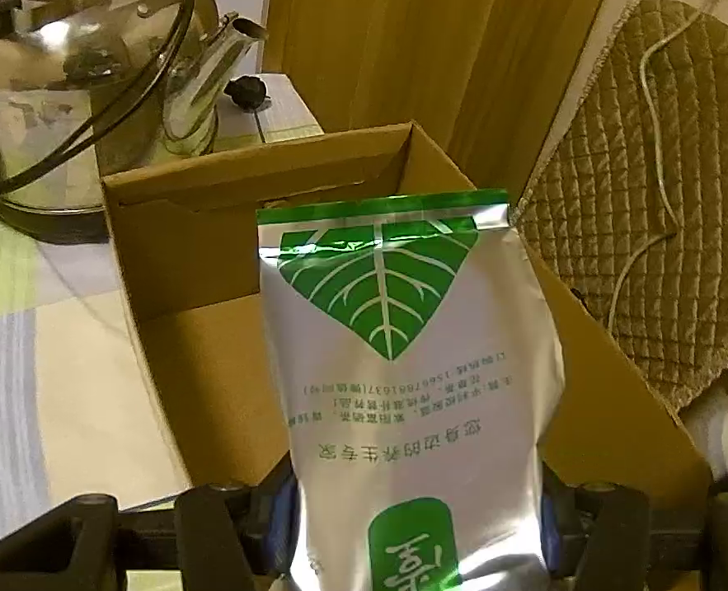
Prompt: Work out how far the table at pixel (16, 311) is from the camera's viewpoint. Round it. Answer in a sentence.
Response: Its depth is about 40 cm.

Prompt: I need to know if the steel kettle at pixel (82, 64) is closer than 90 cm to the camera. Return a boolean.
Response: True

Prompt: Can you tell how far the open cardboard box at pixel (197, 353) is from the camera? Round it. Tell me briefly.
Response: About 41 cm from the camera.

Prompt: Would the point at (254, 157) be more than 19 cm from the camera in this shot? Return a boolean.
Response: True

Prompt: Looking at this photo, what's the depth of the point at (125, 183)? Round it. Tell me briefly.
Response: Close to 33 cm.

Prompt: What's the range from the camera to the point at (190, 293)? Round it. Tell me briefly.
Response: Roughly 42 cm.

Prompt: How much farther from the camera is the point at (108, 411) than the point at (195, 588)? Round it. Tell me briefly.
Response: Just about 30 cm.

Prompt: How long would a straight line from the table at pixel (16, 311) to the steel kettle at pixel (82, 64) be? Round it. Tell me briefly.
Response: Approximately 18 cm.

